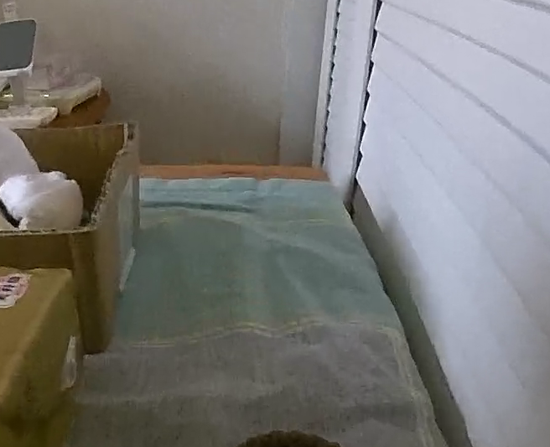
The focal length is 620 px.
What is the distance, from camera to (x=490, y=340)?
23.8cm

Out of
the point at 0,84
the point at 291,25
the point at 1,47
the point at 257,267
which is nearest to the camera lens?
the point at 257,267

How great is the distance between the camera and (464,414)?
255 millimetres

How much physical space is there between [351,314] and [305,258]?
0.188 ft

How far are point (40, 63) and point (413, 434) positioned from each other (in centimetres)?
83.3

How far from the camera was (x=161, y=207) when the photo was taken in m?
0.408

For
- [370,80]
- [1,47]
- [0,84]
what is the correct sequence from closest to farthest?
[370,80] < [1,47] < [0,84]

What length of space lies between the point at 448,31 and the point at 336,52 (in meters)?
0.586

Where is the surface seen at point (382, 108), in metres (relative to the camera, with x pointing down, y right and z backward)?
(-0.084, 0.075, -0.437)

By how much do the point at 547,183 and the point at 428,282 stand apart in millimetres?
132

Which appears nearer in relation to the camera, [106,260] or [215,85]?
[106,260]

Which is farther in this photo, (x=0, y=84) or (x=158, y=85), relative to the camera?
(x=158, y=85)

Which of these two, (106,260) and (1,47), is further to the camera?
(1,47)

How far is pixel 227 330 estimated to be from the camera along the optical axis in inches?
11.21

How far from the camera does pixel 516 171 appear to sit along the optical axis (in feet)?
0.740

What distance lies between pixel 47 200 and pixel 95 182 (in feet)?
0.153

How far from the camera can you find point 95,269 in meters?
0.250

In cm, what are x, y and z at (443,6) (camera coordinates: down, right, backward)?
(-11.9, 8.7, -31.1)

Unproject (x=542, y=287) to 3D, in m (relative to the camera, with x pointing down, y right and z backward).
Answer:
(0.019, 0.091, -0.200)

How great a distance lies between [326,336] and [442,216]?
0.086 metres

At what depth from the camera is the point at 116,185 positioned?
299 mm

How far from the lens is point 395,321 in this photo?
1.014 ft

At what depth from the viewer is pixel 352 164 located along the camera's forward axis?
514 mm
